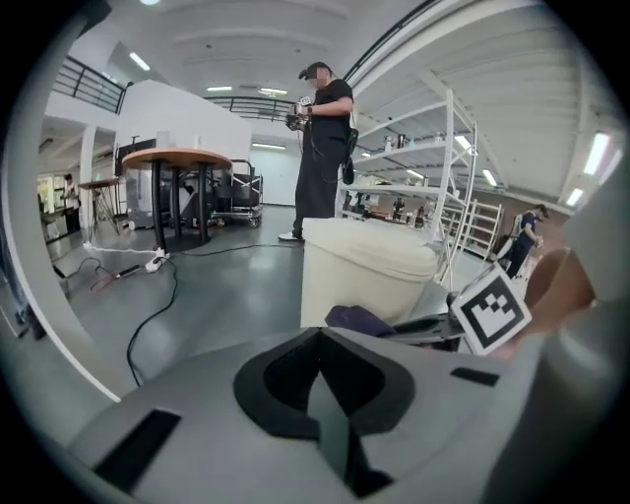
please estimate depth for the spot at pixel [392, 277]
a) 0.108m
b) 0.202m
b
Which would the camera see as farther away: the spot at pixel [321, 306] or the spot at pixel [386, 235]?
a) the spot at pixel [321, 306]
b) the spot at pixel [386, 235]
a
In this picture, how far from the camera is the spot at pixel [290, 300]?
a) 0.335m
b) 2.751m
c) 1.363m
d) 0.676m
d
